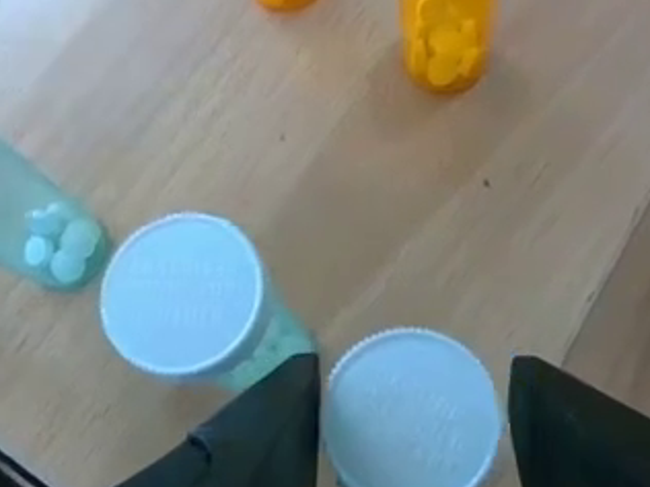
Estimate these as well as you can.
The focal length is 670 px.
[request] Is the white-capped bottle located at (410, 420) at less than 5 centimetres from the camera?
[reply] no
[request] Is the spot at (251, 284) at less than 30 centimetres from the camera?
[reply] yes
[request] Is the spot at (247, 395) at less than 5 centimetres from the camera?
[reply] no
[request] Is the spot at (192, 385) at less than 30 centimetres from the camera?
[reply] yes
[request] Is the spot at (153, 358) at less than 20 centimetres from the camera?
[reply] yes
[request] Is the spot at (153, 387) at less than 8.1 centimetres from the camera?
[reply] no
